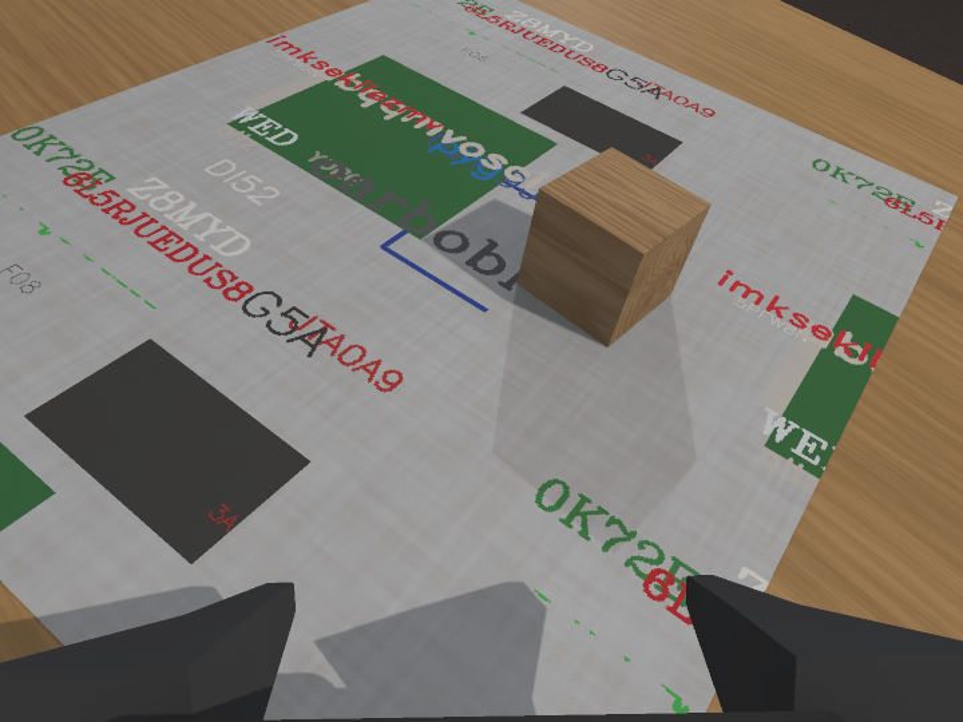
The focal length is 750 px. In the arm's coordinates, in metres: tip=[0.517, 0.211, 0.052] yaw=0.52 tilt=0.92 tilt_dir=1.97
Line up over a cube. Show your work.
Cube: pixel (609, 244)
Where the gripper would land if lowered straight down: (472, 644)
Offset right in the picture ≈ 0.039 m
Offset up in the picture ≈ 0.114 m
Picture right, in the arm's axes = (cos(yaw), sin(yaw)) = (cos(0.52), sin(0.52)) = (0.868, 0.497)
Picture up, in the arm's axes = (-sin(yaw), cos(yaw)) = (-0.497, 0.868)
Move = offset right × picture right + offset up × picture up = 0.039 × (0.868, 0.497) + 0.114 × (-0.497, 0.868) = (-0.023, 0.118) m
New position = tip + move = (0.517, 0.211) + (-0.023, 0.118) = (0.494, 0.329) m
Distance to move = √((-0.023)² + 0.118²) = 0.120 m
Lined up before the move (within 0.02 m)? 0.120 ≥ 0.02, so no
